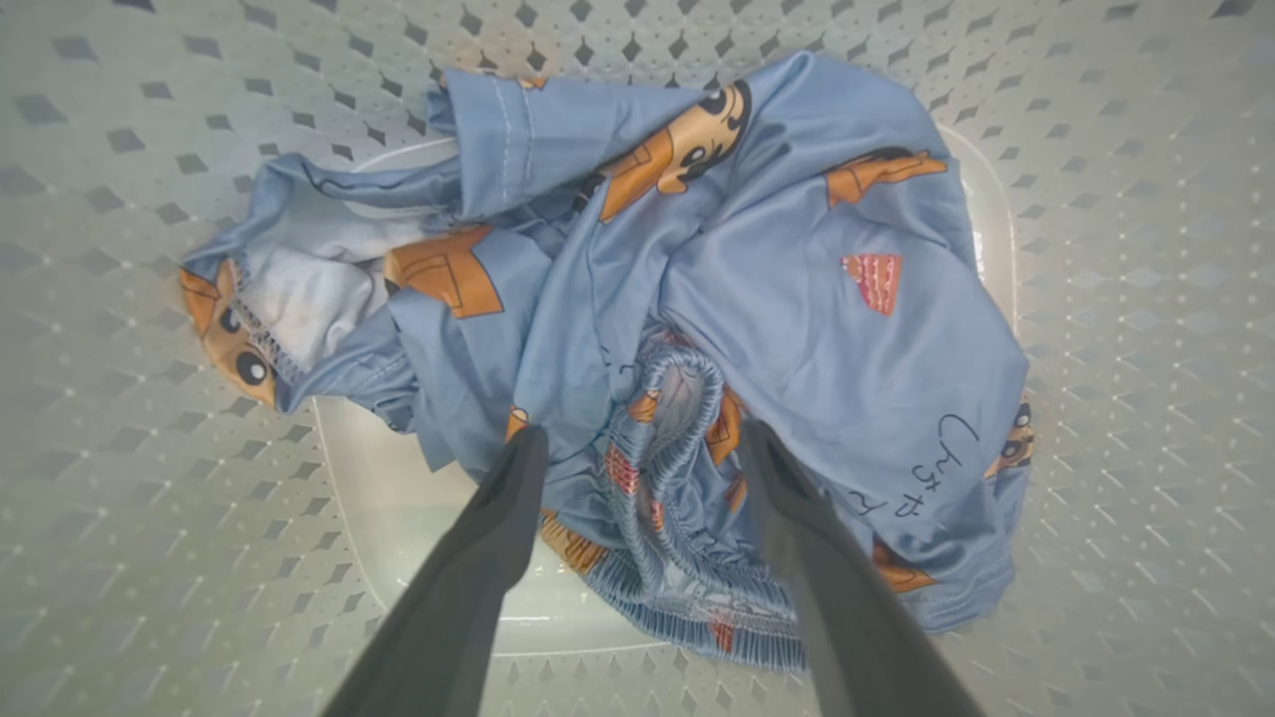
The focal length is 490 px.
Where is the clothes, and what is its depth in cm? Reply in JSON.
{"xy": [797, 309], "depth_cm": 13.9}
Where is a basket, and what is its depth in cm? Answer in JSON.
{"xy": [128, 398], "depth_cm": 9.7}
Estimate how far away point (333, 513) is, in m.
0.15
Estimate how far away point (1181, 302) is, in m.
0.12
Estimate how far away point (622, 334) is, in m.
0.13
